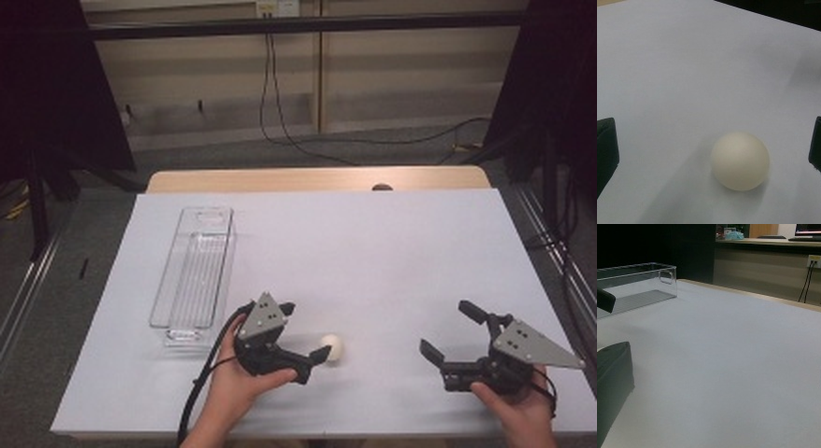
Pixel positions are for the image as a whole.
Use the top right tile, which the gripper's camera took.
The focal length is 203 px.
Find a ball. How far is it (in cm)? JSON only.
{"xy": [739, 160], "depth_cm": 13.1}
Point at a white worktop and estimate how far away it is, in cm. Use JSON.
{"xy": [635, 65], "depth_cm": 25.3}
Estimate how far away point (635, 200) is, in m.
0.137
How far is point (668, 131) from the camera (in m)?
0.184
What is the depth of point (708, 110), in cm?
20.9
